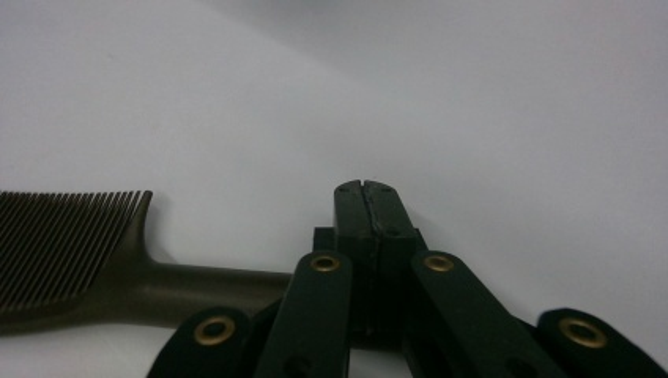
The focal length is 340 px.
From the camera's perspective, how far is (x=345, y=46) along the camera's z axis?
16.3cm

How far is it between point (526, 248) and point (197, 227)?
114 mm

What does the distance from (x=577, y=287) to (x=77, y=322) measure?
14.7cm

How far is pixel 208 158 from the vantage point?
13.8 centimetres

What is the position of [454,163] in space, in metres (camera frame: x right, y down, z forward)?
(0.046, -0.010, 0.130)

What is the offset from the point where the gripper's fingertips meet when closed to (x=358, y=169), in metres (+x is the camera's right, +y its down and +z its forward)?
(0.001, -0.014, 0.019)

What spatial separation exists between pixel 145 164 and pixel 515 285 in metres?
0.143

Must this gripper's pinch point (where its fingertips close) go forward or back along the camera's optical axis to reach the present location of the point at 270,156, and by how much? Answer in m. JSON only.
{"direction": "forward", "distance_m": 0.024}

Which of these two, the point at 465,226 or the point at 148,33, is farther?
the point at 148,33

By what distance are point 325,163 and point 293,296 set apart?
3.10 inches

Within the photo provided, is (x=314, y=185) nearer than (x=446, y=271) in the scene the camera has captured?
No

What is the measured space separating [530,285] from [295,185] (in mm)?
86

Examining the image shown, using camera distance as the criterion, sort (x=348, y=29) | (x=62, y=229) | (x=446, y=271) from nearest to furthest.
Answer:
(x=446, y=271)
(x=62, y=229)
(x=348, y=29)

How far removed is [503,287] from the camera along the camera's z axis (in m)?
0.107

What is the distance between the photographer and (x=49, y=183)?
13.7 cm

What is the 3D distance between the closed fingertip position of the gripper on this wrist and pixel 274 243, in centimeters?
3.2

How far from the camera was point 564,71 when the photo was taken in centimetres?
14.7

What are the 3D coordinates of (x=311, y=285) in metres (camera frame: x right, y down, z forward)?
(-0.004, 0.018, 0.063)

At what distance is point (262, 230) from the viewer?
0.399 ft

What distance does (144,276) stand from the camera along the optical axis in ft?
0.288

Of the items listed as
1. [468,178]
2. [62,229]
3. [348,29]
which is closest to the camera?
[62,229]

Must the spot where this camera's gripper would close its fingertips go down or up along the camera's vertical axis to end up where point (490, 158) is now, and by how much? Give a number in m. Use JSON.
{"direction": "up", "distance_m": 0.018}

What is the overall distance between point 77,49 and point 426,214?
0.190 meters

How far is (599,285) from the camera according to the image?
4.16 inches

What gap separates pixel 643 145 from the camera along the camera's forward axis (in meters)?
0.128

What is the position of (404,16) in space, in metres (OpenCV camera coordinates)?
(0.035, -0.086, 0.171)

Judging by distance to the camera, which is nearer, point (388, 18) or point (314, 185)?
point (314, 185)
